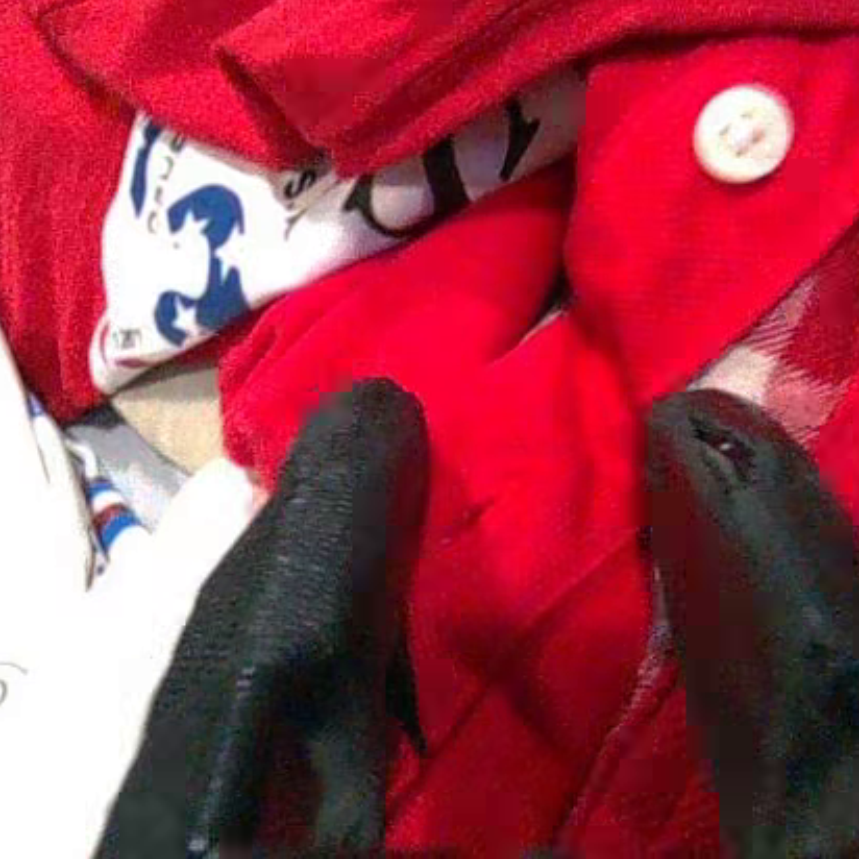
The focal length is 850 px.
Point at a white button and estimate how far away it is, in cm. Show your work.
Location: (743, 134)
Endpoints: (707, 171), (779, 99)
Apparent size = √((779 − 707)² + (171 − 99)²) = 102 px
Actual size ≈ 1.1 cm
Distance from the camera = focal length × actual size / apparent size = 850 × 1.1 / 102 = 9.2 cm
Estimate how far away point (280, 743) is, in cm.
5.8
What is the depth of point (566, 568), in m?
0.10
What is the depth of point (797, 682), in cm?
6.3
